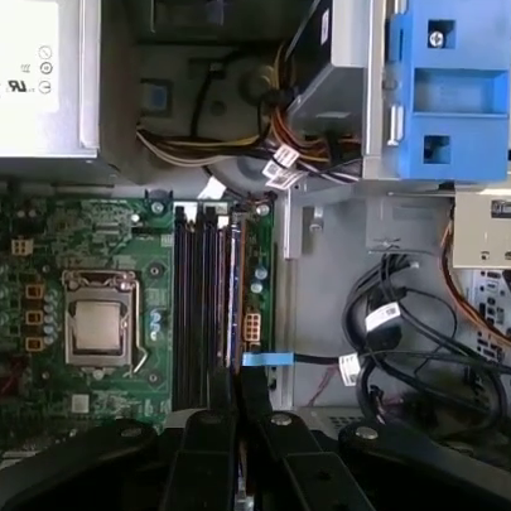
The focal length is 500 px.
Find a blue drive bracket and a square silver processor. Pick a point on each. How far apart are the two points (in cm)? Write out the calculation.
Blue drive bracket: at (451, 46), depth ~ 18.9 cm
Square silver processor: at (102, 302), depth ~ 34.1 cm
Offset in the image plane ~ 19.8 cm
Depth offset = 34.1 - 18.9 = 15.2 cm
Straight-line distance = sqrt(offset in the image plane**2 + depth offset**2) = sqrt(19.8**2 + 15.2**2) = 25.0 cm
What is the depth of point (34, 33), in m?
0.196
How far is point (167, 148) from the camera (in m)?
0.333
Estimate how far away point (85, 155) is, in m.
0.199
